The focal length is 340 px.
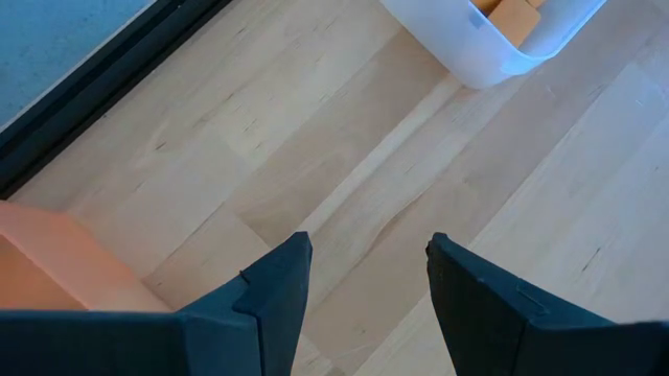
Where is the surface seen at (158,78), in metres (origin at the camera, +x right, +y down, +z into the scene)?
(-0.127, -0.080, 0.237)

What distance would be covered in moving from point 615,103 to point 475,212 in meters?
0.14

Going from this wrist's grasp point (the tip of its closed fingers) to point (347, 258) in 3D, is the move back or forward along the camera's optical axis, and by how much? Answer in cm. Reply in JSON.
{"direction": "forward", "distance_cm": 12.1}

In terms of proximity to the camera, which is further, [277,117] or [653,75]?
[653,75]

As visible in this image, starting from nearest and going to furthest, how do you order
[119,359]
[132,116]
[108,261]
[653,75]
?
[119,359], [108,261], [132,116], [653,75]

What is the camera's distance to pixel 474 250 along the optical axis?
0.24 meters

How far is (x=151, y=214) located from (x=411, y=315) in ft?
0.61

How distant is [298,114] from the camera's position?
242 millimetres

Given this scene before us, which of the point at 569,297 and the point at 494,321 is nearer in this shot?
the point at 494,321

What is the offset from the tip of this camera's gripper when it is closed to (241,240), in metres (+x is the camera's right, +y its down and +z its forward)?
(-0.074, 0.014, 0.117)

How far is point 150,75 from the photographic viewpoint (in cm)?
23.7

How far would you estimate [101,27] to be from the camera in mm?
239

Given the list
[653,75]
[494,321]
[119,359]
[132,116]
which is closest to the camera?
[119,359]

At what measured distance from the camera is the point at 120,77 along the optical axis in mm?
228

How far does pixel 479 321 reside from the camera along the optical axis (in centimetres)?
7.2

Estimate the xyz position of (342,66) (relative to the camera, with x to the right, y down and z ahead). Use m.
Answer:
(0.003, -0.093, 0.249)

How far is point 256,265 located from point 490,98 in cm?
23.6

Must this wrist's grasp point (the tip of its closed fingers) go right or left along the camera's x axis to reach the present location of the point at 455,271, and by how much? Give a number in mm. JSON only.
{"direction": "right", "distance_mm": 18}

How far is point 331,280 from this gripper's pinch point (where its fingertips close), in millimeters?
125

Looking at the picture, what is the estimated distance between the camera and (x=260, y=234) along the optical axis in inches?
9.00

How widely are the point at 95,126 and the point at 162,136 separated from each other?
45 millimetres

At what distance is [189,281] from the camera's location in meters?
0.22

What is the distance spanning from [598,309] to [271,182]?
248 millimetres

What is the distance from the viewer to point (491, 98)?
0.25m

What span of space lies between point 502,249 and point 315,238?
0.434 feet

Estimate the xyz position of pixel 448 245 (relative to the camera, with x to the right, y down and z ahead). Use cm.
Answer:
(3.1, 1.5, 9.3)

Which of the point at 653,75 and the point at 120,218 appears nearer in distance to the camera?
the point at 120,218
